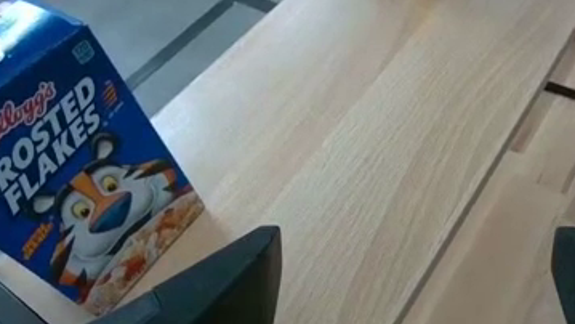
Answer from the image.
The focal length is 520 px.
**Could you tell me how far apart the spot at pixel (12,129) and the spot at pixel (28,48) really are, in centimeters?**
2.7 centimeters

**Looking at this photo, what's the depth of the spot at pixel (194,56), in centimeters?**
202.1 centimeters

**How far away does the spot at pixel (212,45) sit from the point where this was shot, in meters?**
2.040 meters

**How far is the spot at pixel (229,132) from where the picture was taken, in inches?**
12.3 inches

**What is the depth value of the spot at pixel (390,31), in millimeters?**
338 millimeters

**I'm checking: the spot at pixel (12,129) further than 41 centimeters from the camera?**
No

